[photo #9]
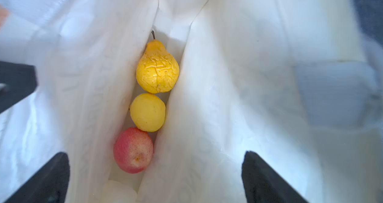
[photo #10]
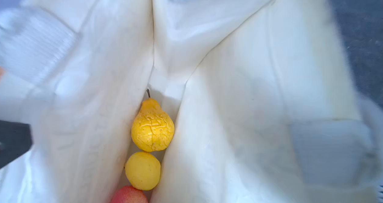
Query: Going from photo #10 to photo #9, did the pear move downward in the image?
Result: no
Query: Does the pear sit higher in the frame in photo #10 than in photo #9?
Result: no
